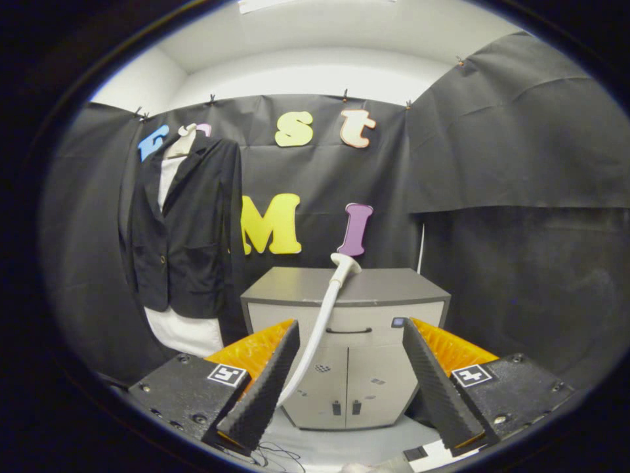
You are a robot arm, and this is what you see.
3D distance between the surface at <351, 322> and the surface at <501, 138>: 26.8 in.
spatial distance the surface at <300, 299> to the surface at <281, 260>: 21.6 in.
the surface at <504, 295> vs the surface at <407, 219> closest: The surface at <504, 295>.
farther target (the surface at <281, 260>, the surface at <351, 322>): The surface at <281, 260>.
the surface at <422, 91> distance from viewpoint: 28.3 in.
distance the surface at <422, 91> to the surface at <407, 219>: 31.7 in.
the surface at <300, 299> observed depth: 18.3 in.
